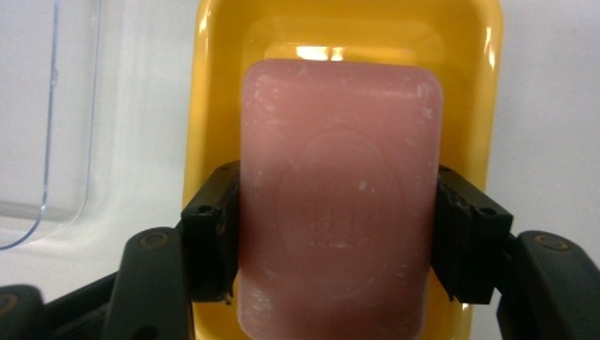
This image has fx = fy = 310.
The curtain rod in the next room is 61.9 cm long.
Prompt: Can you tell how far the spot at <106, 233> is from the camera?
Response: It's roughly 14.2 centimeters from the lens.

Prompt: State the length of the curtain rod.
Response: The curtain rod is 61.9 cm long.

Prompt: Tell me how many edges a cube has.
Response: A cube has 12 edges.

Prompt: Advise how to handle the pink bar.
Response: Grip its sides firmly but gently; it may slip.

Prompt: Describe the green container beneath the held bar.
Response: It's yellow, not green.

Prompt: What's the range from the camera to the yellow soap dish at <220, 85>?
Response: 10.3 centimeters or so.

Prompt: How far away does the spot at <272, 255> sit from the point where this was shot?
Response: 7.1 centimeters from the camera.

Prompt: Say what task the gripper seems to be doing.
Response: Picking up or placing a soap bar.

